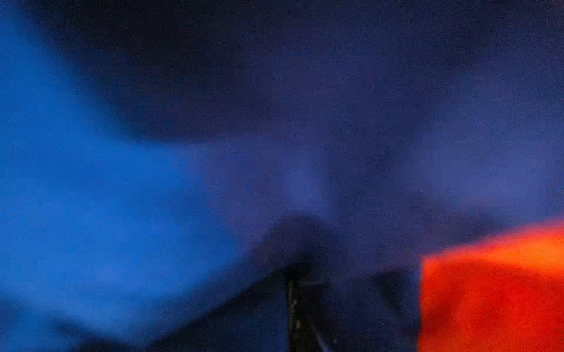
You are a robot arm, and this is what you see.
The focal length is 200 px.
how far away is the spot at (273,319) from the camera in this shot About 2.8 inches from the camera.
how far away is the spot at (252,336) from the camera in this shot About 2.9 inches from the camera.
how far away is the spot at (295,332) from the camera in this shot About 2.4 inches from the camera.
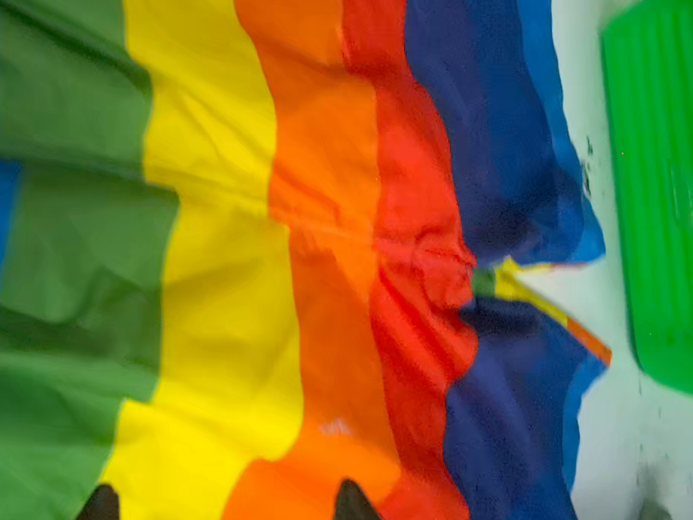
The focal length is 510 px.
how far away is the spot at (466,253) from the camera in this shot About 13.2 inches from the camera.
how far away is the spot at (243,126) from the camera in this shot About 9.2 inches from the camera.
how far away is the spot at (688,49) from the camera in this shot About 17.6 inches from the camera.
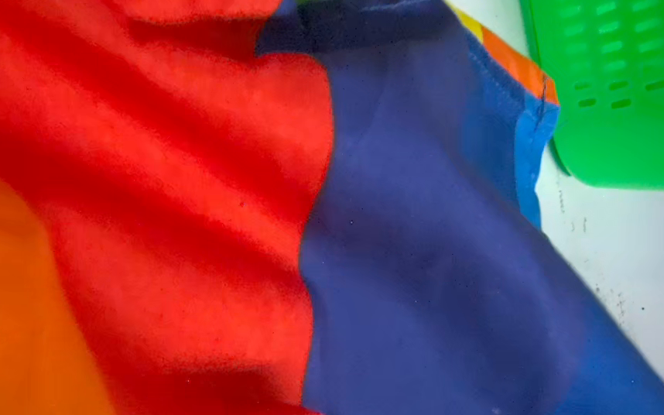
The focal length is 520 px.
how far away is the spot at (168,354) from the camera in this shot About 3.3 inches from the camera.
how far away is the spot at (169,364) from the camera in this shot About 3.3 inches from the camera.
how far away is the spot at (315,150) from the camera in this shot About 4.1 inches from the camera.
